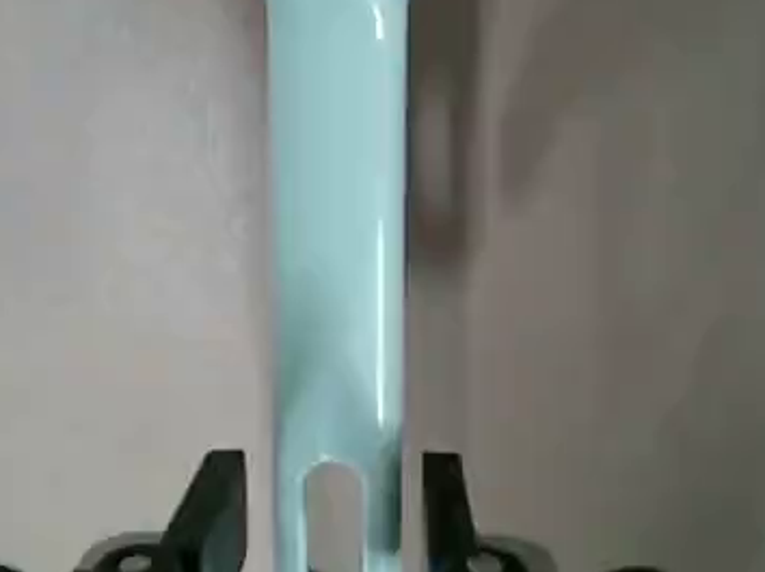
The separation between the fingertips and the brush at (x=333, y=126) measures 3 inches.
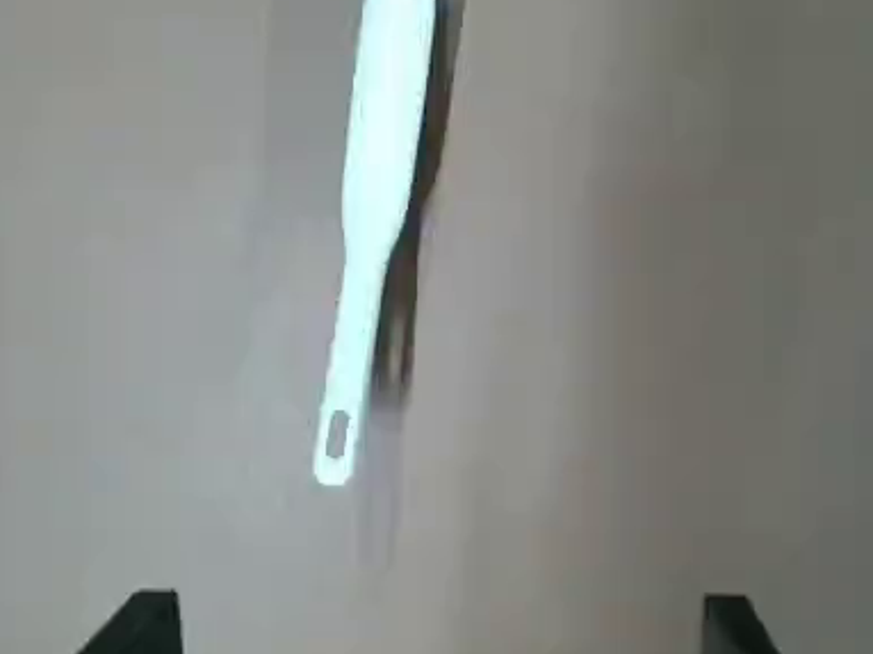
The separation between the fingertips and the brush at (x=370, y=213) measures 14 inches.
